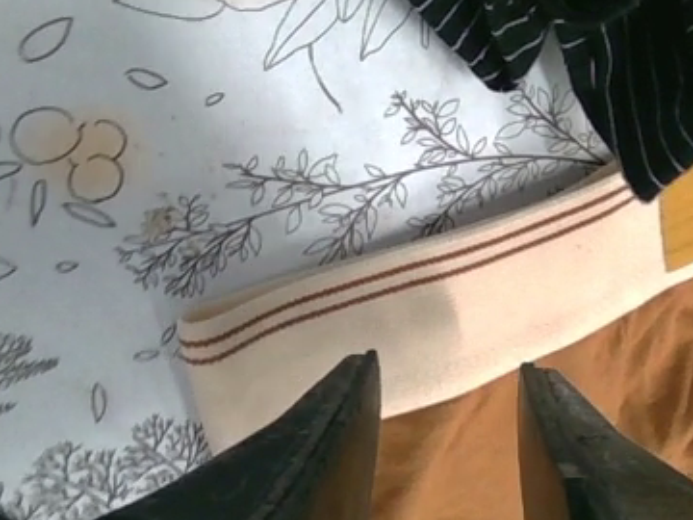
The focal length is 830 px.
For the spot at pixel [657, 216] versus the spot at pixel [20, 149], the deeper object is the spot at pixel [657, 216].
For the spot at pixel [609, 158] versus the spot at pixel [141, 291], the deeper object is the spot at pixel [609, 158].
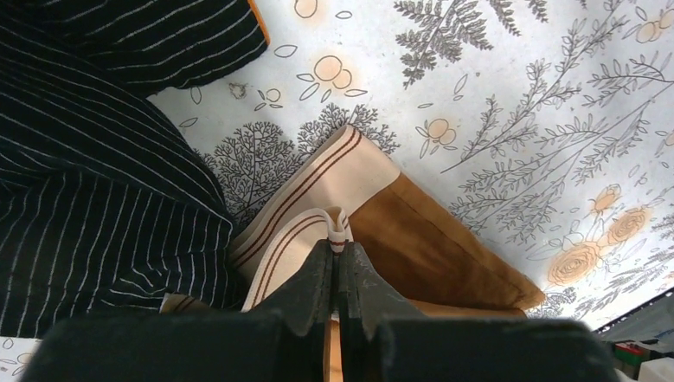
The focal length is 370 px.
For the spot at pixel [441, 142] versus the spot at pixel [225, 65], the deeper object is the spot at pixel [441, 142].
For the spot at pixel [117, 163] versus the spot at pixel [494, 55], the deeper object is the spot at pixel [494, 55].
